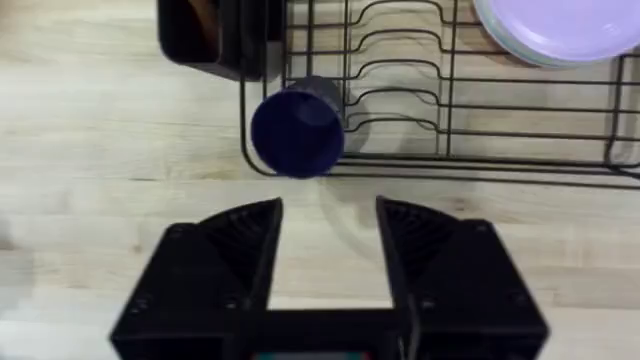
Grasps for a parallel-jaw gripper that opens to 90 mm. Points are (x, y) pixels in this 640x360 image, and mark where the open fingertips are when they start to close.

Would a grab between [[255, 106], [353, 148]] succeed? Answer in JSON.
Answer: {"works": true}

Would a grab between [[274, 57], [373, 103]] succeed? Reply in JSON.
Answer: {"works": false, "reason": "slips"}

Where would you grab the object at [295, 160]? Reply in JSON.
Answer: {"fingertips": [[304, 183], [312, 89]]}

